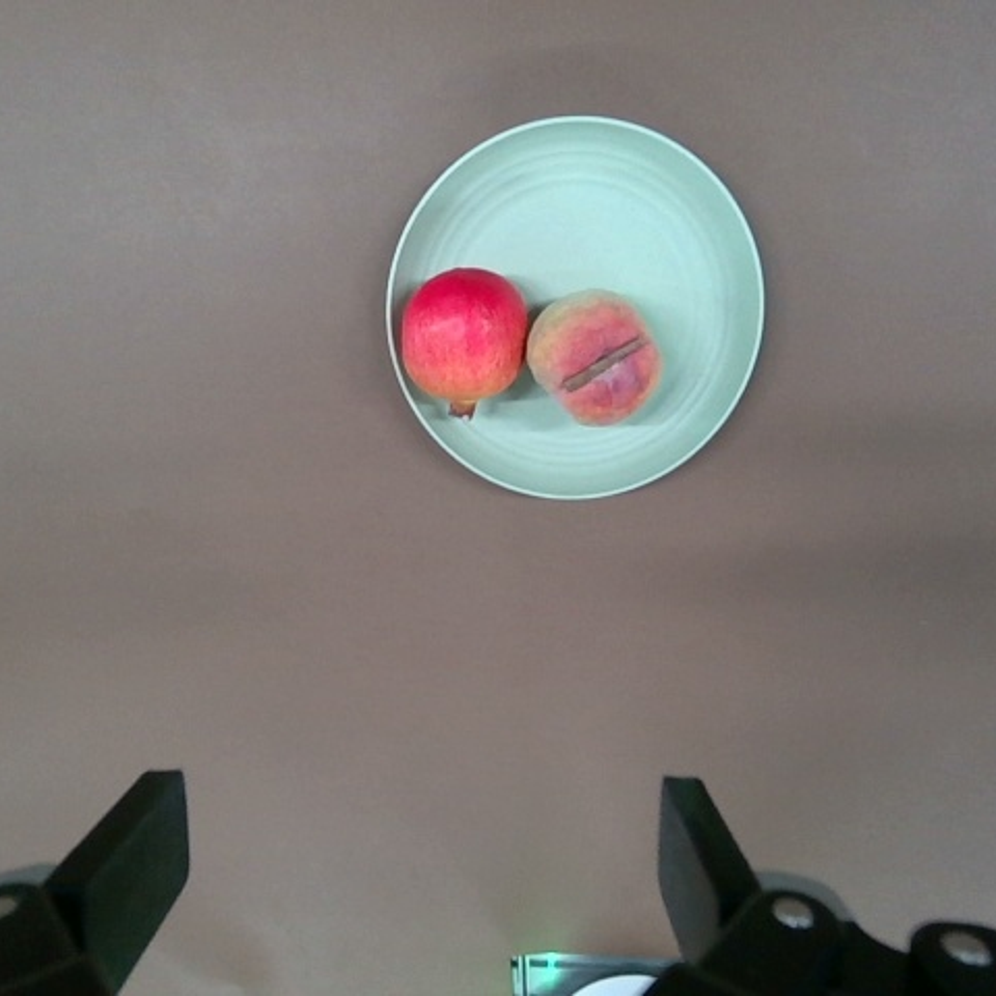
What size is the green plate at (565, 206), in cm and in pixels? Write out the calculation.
Physical span ≈ 22.9 cm
Endpoints: (574, 117), (574, 499)
Span in the image = 499 - 117 = 382 px
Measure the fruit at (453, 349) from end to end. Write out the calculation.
Physical span ≈ 7.7 cm
Endpoints: (423, 388), (507, 283)
Span in the image = √((507 - 423)² + (388 - 283)²) = 134 px
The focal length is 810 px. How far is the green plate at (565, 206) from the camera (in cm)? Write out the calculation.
Distance = focal length · physical span / span in the image = 810 · 22.9 / 382 = 48.6 cm
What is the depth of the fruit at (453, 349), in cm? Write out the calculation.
Distance = focal length · physical span / span in the image = 810 · 7.7 / 134 = 46.5 cm
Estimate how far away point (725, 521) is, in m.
0.532
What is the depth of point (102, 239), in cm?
52.2
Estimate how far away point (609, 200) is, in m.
0.481
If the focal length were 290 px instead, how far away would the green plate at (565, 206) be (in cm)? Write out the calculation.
Distance = focal length · physical span / span in the image = 290 · 22.9 / 382 = 17.4 cm
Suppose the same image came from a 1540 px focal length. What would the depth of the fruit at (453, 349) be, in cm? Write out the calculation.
Distance = focal length · physical span / span in the image = 1540 · 7.7 / 134 = 88.5 cm
